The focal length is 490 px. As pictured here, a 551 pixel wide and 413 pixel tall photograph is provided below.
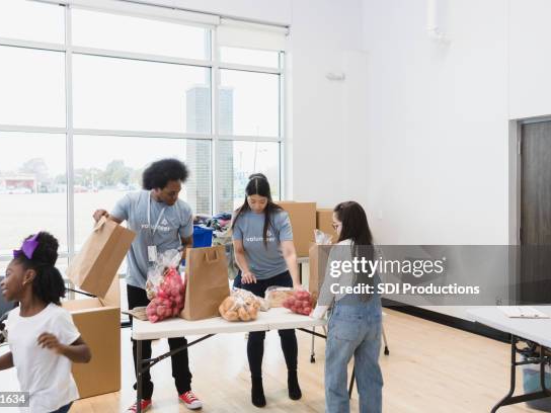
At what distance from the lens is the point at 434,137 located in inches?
211

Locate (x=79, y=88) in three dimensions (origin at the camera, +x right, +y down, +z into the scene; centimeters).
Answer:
(-200, -121, 500)

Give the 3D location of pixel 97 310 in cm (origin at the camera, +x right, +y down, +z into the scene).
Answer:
(-121, 71, 334)

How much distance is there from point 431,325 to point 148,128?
3.70m

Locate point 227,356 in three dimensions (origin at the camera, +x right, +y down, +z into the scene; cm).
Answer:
(-41, 128, 419)

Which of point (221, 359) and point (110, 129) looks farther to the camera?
point (110, 129)

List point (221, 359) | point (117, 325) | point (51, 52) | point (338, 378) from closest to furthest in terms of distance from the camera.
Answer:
point (338, 378) → point (117, 325) → point (221, 359) → point (51, 52)

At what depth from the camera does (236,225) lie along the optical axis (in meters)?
3.20

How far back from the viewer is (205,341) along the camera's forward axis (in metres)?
4.63

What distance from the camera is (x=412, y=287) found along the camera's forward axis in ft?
19.0

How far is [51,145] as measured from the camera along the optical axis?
4.91 m

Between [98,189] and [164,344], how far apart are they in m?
1.81

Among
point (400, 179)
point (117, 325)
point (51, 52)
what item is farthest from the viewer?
point (400, 179)

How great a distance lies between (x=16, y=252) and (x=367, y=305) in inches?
62.2

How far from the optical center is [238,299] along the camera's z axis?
2.58 metres

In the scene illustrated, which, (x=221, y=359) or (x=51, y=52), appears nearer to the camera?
(x=221, y=359)

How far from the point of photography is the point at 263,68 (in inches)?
236

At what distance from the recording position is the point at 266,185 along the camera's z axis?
3.11 meters

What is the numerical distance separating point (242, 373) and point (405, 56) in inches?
155

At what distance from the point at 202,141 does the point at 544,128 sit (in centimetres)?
344

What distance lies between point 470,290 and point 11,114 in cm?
491

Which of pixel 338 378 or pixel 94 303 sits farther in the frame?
pixel 94 303

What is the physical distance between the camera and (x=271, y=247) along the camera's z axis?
317cm
